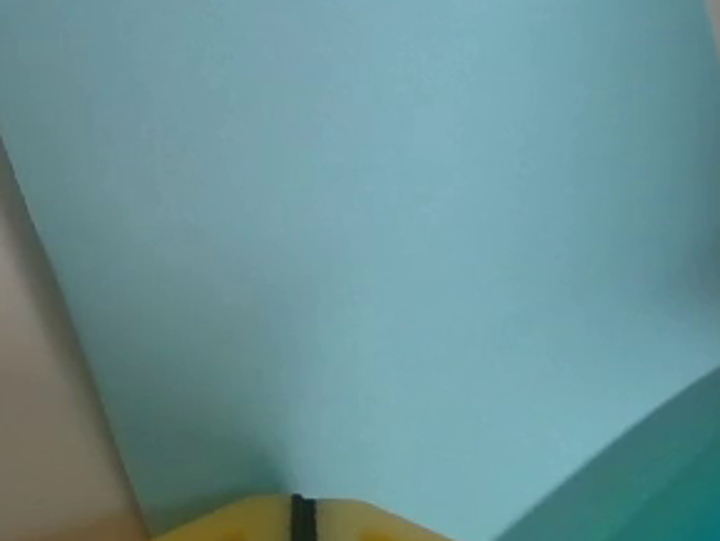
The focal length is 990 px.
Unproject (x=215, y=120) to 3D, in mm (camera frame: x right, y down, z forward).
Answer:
(-14, -14, 93)

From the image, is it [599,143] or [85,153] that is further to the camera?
[599,143]

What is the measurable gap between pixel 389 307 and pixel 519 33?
3.7 centimetres

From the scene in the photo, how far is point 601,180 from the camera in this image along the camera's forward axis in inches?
4.90

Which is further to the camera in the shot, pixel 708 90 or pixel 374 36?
pixel 708 90

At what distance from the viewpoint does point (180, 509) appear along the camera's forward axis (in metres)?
0.093

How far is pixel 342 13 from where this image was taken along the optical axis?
3.98 inches

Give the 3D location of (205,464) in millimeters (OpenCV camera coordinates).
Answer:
(-15, 18, 94)

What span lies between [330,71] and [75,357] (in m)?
0.038

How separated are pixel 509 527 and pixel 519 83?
0.168ft

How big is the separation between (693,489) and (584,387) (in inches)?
0.91

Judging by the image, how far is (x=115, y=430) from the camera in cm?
8.9

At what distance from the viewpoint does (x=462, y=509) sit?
0.369ft

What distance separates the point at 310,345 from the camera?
0.101 meters

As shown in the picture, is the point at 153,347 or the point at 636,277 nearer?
the point at 153,347

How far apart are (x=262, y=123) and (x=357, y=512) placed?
38mm

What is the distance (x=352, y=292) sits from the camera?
103 mm

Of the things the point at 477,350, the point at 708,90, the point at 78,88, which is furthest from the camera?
the point at 708,90

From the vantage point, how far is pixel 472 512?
0.113 metres

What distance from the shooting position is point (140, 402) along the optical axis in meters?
0.090

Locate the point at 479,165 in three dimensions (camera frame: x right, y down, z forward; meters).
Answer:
(0.013, -0.012, 0.113)

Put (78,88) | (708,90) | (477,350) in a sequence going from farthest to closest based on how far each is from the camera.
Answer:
(708,90) → (477,350) → (78,88)
